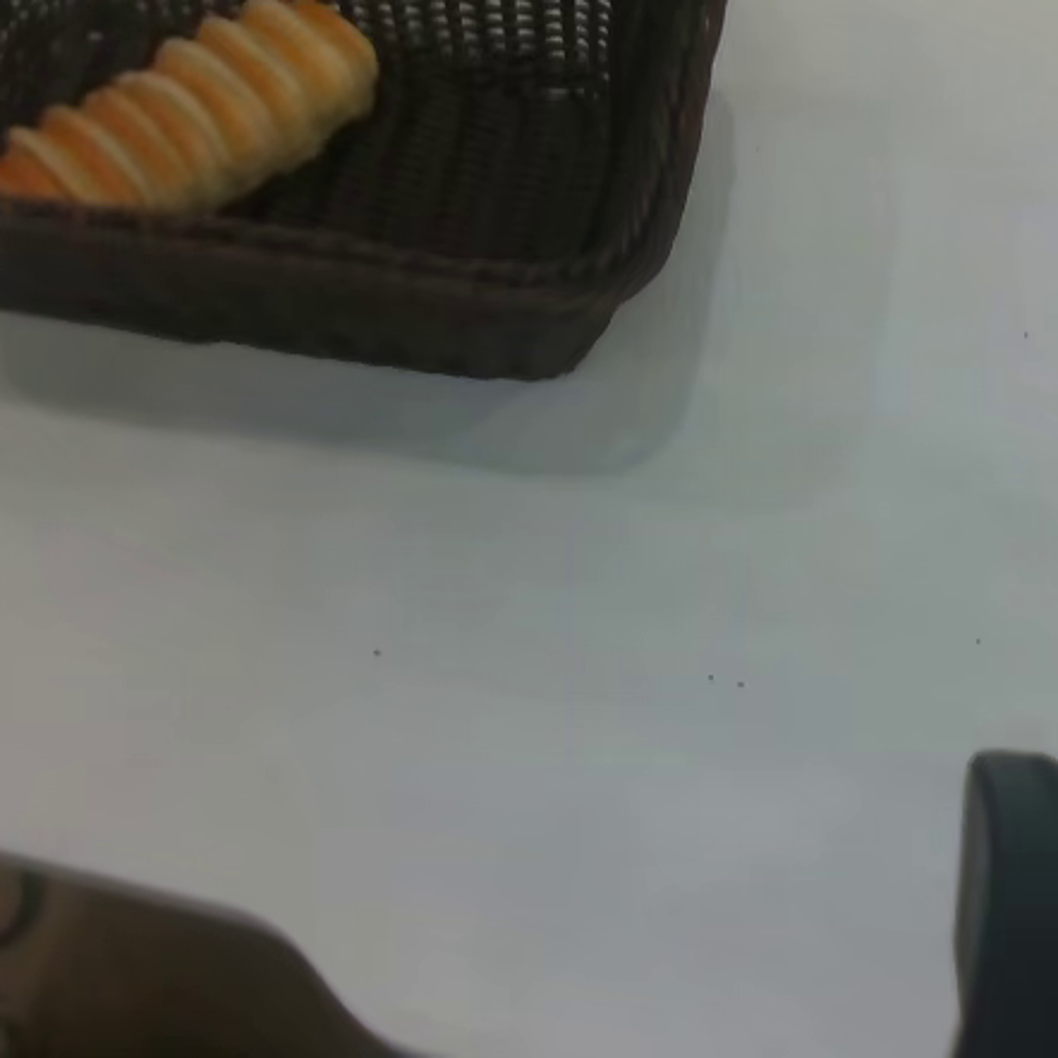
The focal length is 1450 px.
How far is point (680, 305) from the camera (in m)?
0.534
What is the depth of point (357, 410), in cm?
50.9
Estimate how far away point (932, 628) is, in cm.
47.0
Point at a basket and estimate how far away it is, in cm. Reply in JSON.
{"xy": [532, 271], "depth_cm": 42.7}
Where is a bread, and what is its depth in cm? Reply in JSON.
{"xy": [185, 101], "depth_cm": 51.2}
